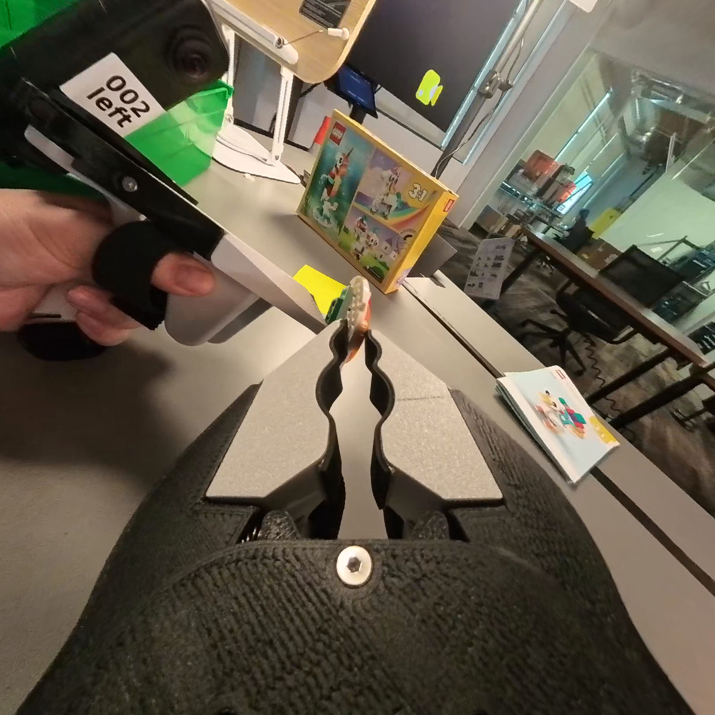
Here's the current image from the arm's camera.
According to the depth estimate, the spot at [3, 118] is 13.3 cm from the camera.
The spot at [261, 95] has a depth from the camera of 217.3 cm.
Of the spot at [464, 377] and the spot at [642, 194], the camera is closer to the spot at [464, 377].
